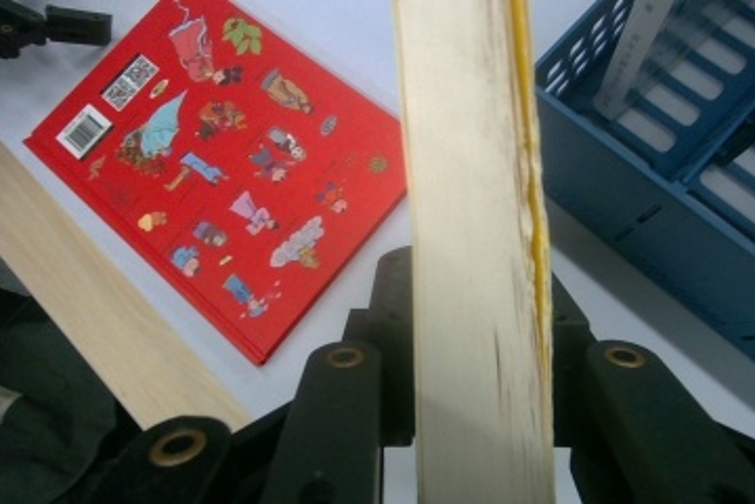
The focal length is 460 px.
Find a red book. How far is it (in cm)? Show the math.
Position in the image: (227, 154)
Edge pixels: (140, 255), (320, 66)
Span in the image = sqrt((320 - 140)**2 + (255 - 66)**2) = 261 px
Actual span ~ 17.4 cm
Depth = focal length * actual span / span in the image = 460 * 17.4 / 261 = 30.7 cm
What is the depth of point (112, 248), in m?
0.31
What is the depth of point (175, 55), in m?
0.33
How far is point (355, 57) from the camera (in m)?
0.32
